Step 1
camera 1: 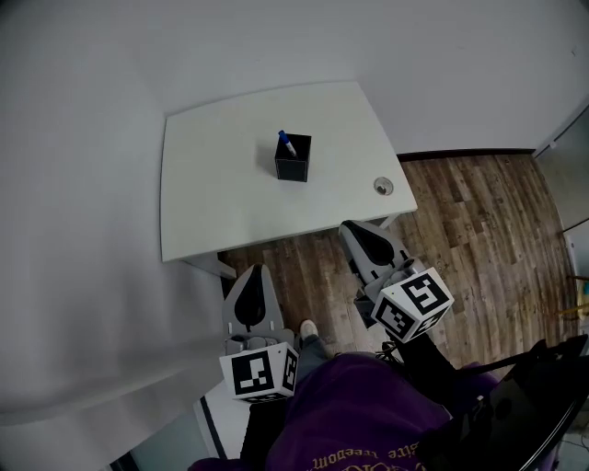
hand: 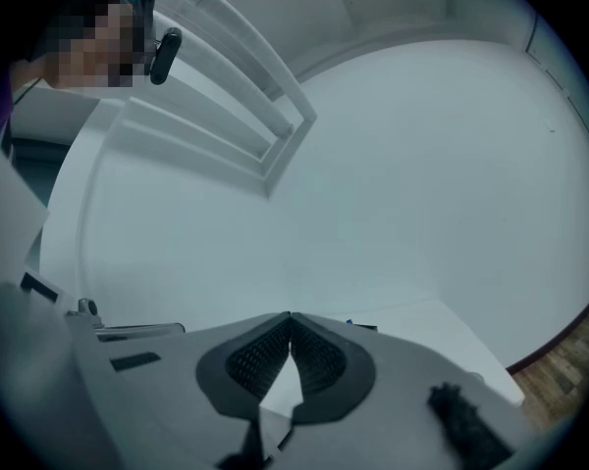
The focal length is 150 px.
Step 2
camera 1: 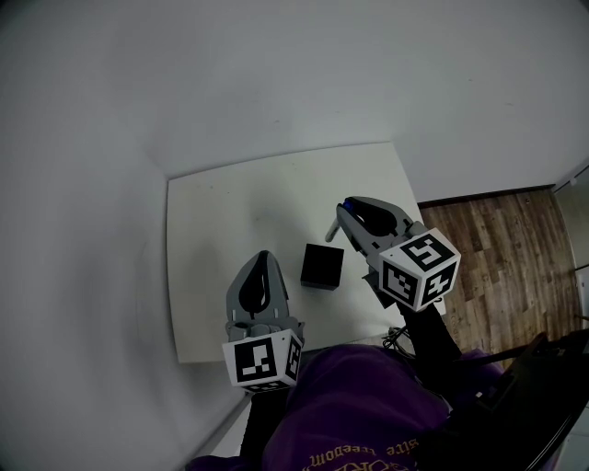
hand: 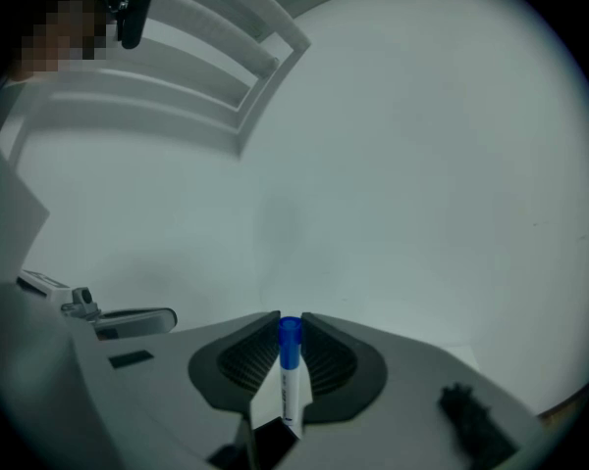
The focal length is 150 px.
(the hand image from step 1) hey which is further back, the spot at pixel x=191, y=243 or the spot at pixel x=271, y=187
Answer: spot at pixel x=271, y=187
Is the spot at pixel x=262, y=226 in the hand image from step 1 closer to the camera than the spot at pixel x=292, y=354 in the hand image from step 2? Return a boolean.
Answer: False
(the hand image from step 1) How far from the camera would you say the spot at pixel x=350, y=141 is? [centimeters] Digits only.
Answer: 79.0
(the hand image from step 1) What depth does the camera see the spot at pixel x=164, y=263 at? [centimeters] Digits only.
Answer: 40.4
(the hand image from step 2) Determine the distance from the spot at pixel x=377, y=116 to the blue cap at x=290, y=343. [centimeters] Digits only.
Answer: 55.5
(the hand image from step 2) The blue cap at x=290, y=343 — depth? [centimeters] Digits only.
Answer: 9.6
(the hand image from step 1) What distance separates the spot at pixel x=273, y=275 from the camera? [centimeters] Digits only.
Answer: 86.3
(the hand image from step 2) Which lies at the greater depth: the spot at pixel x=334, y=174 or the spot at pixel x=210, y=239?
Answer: spot at pixel x=210, y=239
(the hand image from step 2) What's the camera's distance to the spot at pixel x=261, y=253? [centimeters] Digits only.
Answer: 64.6
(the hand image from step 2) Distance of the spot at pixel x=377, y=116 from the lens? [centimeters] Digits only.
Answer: 33.7
